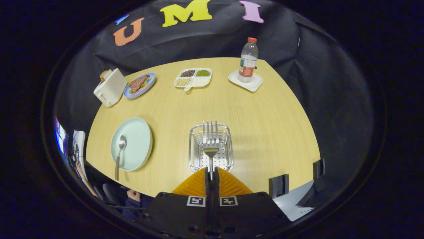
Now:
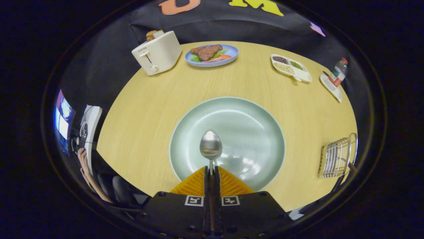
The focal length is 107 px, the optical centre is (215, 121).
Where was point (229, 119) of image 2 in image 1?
[133, 131]
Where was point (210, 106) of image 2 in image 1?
[126, 125]
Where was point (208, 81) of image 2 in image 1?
[132, 108]
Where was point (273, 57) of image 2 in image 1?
[181, 74]
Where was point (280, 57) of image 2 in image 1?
[189, 70]
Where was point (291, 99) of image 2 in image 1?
[176, 108]
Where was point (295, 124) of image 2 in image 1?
[171, 127]
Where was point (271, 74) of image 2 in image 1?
[172, 91]
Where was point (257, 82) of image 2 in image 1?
[156, 102]
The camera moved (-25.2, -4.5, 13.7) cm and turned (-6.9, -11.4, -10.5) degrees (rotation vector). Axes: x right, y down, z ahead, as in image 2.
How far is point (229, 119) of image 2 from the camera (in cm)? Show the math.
Same point in image 1: (133, 131)
Lens distortion: too large to triangulate
Estimated depth: about 20.9 cm
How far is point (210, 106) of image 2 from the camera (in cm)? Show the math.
Same point in image 1: (126, 125)
Lens distortion: too large to triangulate
Estimated depth: about 21.2 cm
